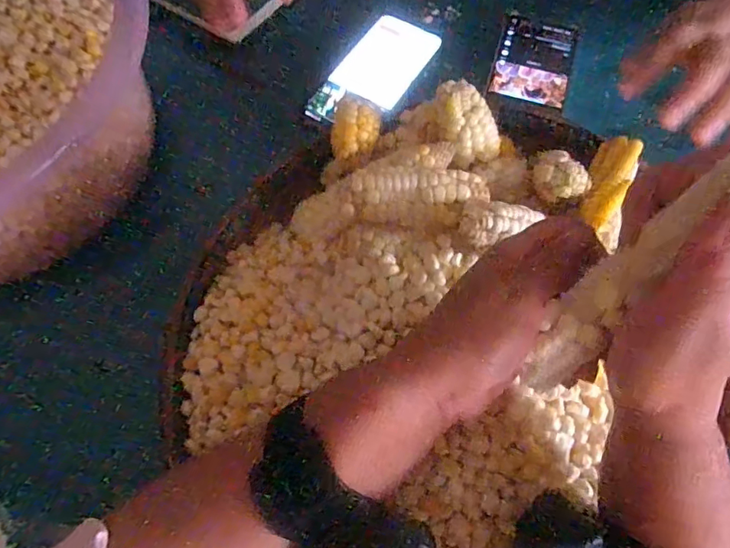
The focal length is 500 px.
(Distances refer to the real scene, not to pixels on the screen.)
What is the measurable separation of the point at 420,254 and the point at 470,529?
0.540ft

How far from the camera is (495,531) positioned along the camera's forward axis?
266 mm

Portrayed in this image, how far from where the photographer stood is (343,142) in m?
0.362

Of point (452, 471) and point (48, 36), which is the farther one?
point (48, 36)

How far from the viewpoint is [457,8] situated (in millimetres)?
524

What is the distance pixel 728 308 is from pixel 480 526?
0.589 ft

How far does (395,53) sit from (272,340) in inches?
12.83

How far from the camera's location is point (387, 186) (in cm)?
31.4

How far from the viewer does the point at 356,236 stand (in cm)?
34.8

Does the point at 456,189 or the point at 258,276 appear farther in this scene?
the point at 258,276

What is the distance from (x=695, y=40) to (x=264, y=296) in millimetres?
326

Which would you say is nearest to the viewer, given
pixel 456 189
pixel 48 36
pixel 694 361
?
pixel 694 361

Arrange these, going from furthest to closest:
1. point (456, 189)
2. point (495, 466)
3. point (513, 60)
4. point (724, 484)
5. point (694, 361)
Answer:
point (513, 60)
point (456, 189)
point (495, 466)
point (724, 484)
point (694, 361)

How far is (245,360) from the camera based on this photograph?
0.328 m

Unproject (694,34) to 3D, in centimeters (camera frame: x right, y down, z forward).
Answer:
(21.3, -15.5, 29.6)

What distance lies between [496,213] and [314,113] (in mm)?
248

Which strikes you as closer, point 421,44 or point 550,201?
point 550,201

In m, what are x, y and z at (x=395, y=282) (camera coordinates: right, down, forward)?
(0.022, 0.005, 0.318)

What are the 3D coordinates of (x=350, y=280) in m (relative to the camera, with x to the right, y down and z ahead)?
(-0.007, 0.004, 0.330)

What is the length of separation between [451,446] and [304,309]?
0.414ft

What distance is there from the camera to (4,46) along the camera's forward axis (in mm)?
412

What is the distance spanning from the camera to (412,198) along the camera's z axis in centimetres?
31.3

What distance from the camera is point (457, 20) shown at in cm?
52.1
